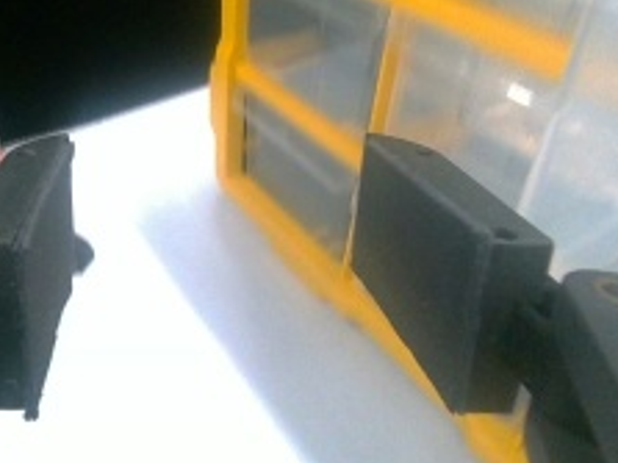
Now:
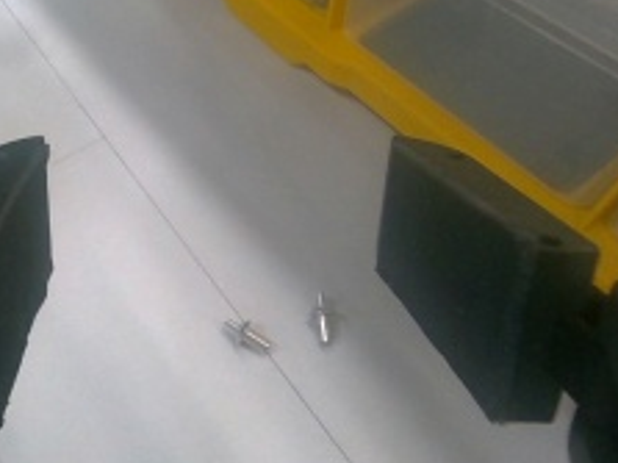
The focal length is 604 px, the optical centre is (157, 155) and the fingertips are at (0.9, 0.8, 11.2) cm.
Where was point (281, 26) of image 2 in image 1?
[309, 268]
